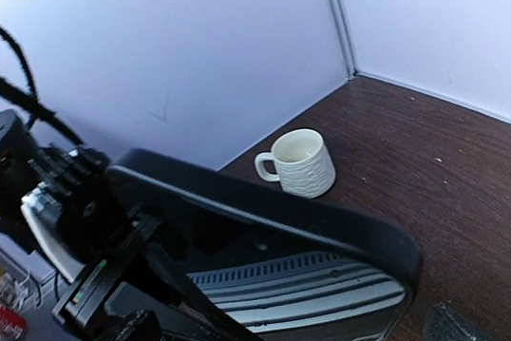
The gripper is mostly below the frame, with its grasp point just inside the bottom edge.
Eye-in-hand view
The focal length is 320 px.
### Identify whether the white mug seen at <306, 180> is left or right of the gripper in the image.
To grasp the white mug seen at <306, 180>, the jaws have to slide right.

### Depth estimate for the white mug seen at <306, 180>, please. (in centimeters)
The white mug seen at <306, 180> lies at roughly 53.2 cm from the camera.

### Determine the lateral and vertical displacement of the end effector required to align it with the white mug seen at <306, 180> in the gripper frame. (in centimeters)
Aligning the claw with the white mug seen at <306, 180> in the gripper frame takes 2.9 cm to the right and 15.8 cm down.

